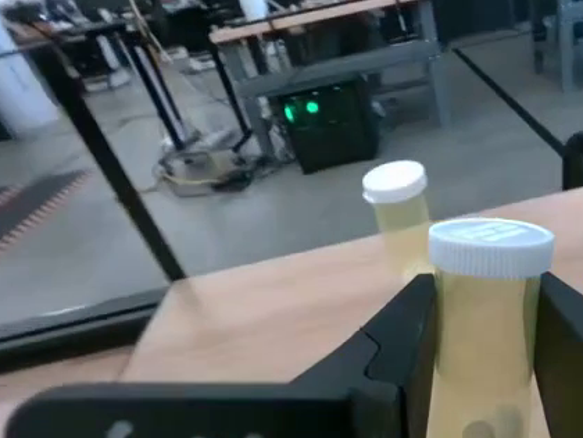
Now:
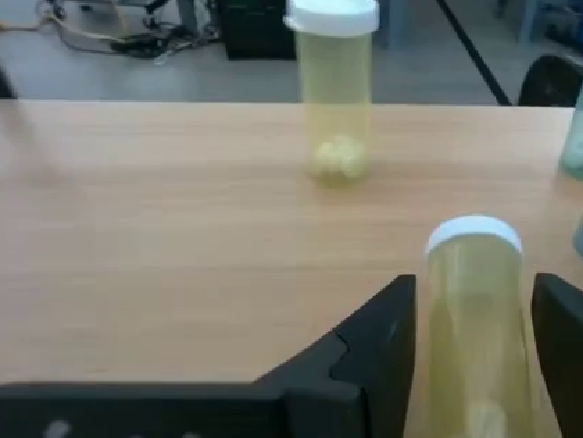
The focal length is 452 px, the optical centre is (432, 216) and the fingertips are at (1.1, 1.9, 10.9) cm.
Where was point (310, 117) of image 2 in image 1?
[388, 245]
